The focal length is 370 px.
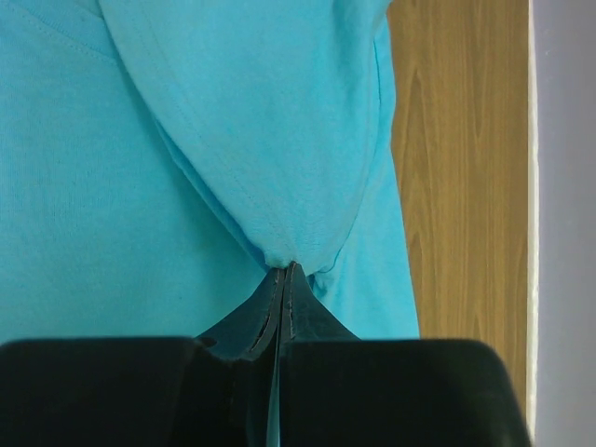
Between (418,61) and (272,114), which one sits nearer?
(272,114)

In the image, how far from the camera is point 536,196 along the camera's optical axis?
349 millimetres

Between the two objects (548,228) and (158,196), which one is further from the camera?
(548,228)

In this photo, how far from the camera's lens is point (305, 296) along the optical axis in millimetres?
106

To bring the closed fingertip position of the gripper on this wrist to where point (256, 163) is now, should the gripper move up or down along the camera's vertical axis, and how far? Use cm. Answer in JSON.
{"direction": "up", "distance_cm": 5.3}

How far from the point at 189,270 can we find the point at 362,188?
114mm

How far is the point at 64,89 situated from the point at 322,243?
145mm

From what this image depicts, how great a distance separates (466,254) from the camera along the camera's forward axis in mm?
292

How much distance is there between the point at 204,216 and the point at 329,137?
0.289 feet

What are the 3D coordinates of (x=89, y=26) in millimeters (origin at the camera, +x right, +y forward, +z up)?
(-97, 169, 93)

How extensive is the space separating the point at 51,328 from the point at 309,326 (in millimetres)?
132

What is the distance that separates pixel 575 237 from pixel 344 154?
252mm

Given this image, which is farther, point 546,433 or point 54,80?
point 546,433

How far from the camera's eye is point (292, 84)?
0.21m

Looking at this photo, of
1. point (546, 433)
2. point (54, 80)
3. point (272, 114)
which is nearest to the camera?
point (54, 80)

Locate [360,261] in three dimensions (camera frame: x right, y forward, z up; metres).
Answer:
(0.038, 0.232, -0.022)

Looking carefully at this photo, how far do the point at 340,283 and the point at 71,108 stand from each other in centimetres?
16.6

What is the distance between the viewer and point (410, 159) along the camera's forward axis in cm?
26.8

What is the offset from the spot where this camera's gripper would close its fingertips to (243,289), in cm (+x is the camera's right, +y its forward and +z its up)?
(-2.5, 5.1, -1.5)

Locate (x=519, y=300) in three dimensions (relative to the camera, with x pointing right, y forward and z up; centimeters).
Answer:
(19.5, 32.4, -6.6)

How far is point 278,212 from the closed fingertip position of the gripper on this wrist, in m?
0.05

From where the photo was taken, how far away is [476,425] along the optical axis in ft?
0.10

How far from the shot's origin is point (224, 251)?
0.641ft

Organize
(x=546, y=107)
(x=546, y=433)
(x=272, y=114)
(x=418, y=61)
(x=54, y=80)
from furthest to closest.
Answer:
(x=546, y=107) > (x=546, y=433) > (x=418, y=61) > (x=272, y=114) > (x=54, y=80)

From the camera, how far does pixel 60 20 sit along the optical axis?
163 millimetres

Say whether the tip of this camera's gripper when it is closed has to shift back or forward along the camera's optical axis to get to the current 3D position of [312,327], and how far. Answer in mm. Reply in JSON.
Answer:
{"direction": "back", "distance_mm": 66}

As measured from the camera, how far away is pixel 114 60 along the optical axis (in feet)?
0.57
